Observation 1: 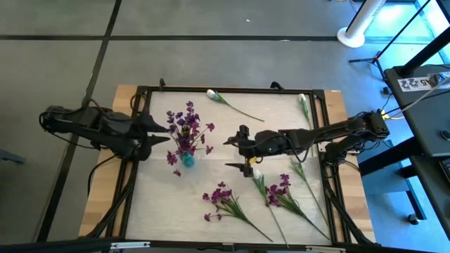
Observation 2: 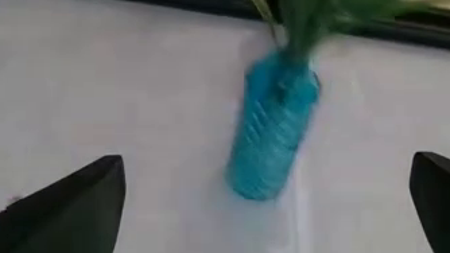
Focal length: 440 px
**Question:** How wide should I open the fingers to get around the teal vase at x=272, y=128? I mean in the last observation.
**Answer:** 4.9 centimetres

